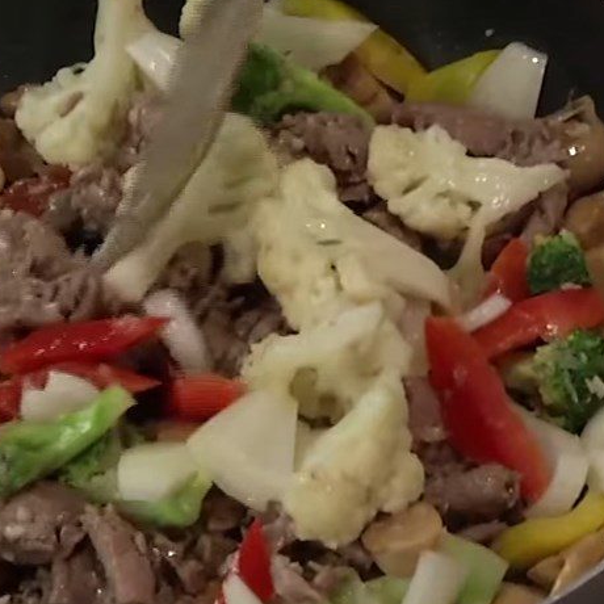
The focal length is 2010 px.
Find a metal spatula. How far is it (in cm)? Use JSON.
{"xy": [240, 24], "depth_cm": 55.5}
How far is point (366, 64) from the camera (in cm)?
64.0
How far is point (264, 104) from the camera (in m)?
0.608
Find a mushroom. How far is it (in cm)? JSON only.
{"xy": [579, 557], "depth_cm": 51.7}
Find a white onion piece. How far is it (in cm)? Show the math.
Pixel: (250, 448)
Edges: (235, 499), (268, 391)
Apparent size = sqrt((268 - 235)^2 + (499 - 391)^2) = 113 px
Physical size ≈ 3.0 cm
Depth = focal length * physical size / apparent size = 2010 * 3.0 / 113 = 53.4 cm
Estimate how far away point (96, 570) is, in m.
0.524
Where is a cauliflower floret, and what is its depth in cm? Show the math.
Pixel: (334, 254)
Edges: (255, 212), (449, 306)
Apparent size = sqrt((449 - 255)^2 + (306 - 212)^2) = 216 px
Physical size ≈ 6.1 cm
Depth = focal length * physical size / apparent size = 2010 * 6.1 / 216 = 56.8 cm
